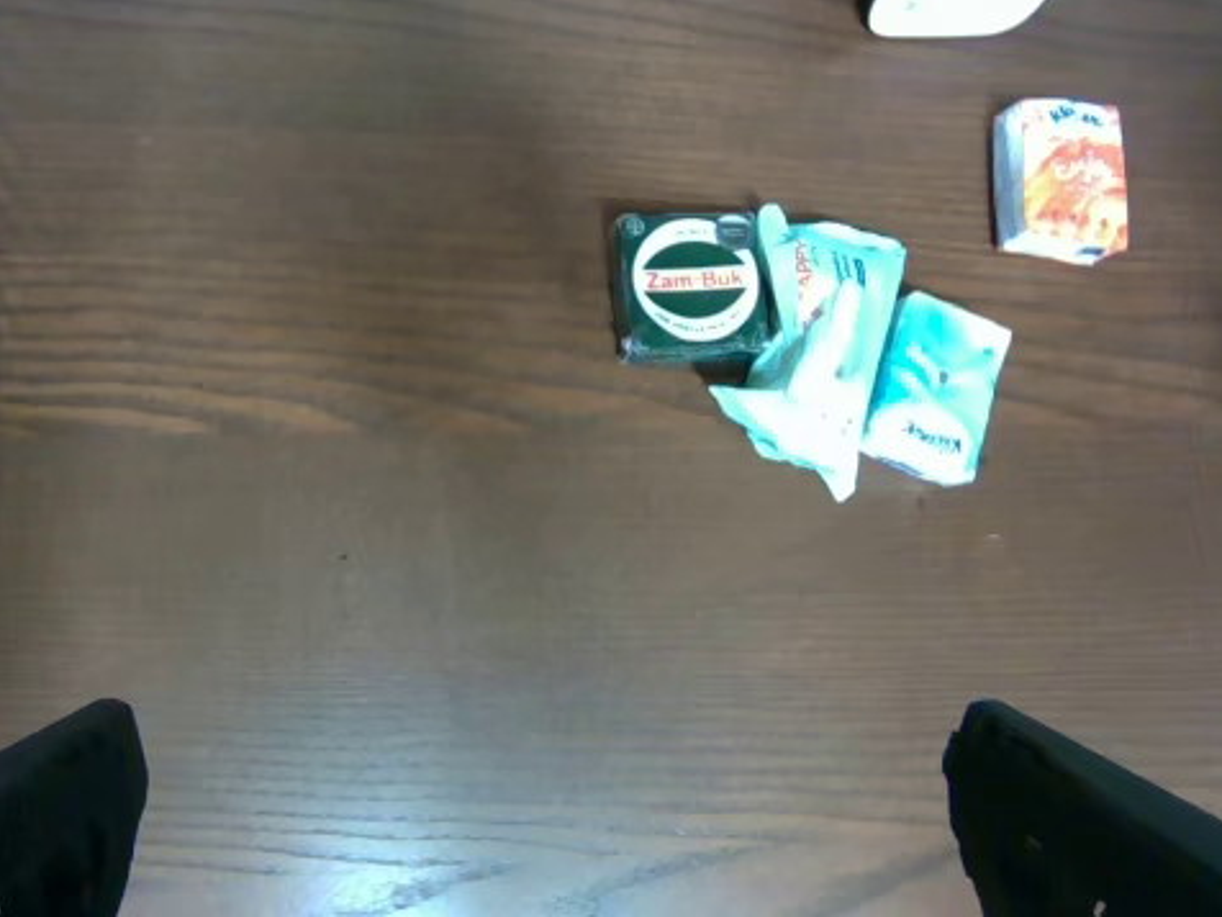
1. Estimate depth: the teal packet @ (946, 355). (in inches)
It's about 14.3 in away.
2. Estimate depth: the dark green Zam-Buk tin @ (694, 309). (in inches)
It's about 14.2 in away.
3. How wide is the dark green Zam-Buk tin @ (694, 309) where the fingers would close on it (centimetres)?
Roughly 6.4 cm.
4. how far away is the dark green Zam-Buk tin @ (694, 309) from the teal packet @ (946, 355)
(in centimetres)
The distance is about 11.3 cm.
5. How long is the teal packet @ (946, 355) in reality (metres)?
It comes to about 0.078 m.
